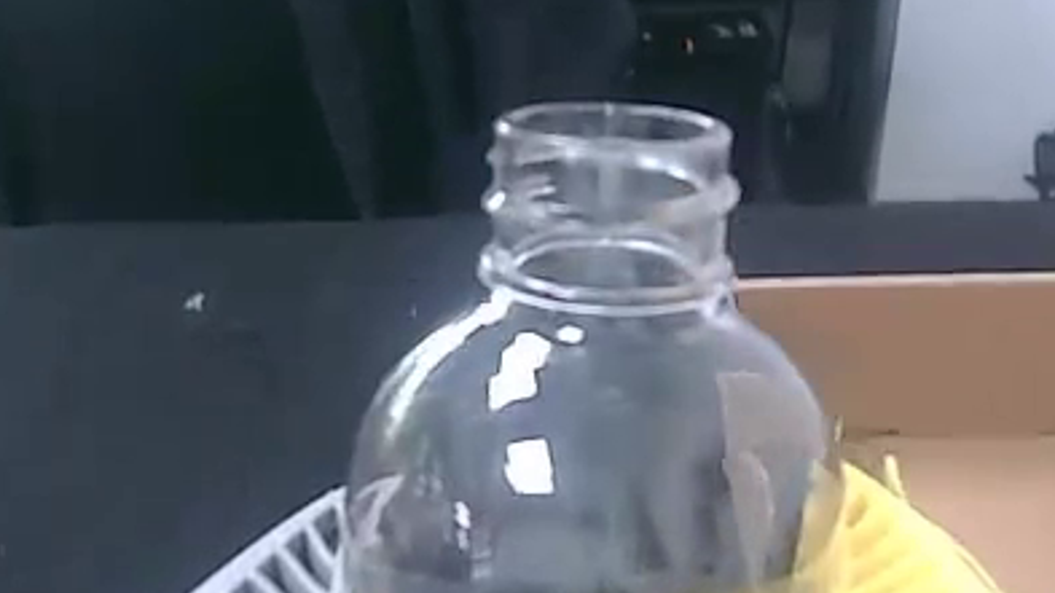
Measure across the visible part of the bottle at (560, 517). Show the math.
Actual size ≈ 4.0 cm
Edge pixels: (347, 517), (836, 517)
Size in the image = 836 − 347 = 489 px
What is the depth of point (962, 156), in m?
1.85
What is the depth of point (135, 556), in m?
0.42
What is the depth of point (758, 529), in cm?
9.4
